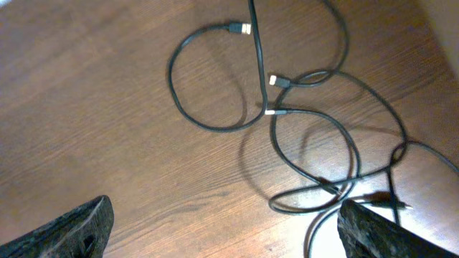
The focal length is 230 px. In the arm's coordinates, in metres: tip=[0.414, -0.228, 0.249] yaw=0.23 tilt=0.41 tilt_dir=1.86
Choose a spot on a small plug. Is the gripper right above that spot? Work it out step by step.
Small plug: at (277, 81)
Going straight down, the gripper lands at: (233, 148)
Gap right in the image: about 0.066 m
Gap up in the image: about 0.099 m
Image right, in the arm's axes = (cos(yaw), sin(yaw)) = (cos(0.23), sin(0.23)) = (0.974, 0.228)
Image up, in the arm's axes = (-sin(yaw), cos(yaw)) = (-0.228, 0.974)
Move = gap right * image right + gap up * image up = 0.066 * (0.974, 0.228) + 0.099 * (-0.228, 0.974) = (0.042, 0.111) m
Goal = tip + move = (0.414, -0.228) + (0.042, 0.111) = (0.456, -0.117) m
Length of the move = sqrt(0.042^2 + 0.111^2) = 0.119 m
Lined up (within 0.02 m)? 0.119 >= 0.02, so no
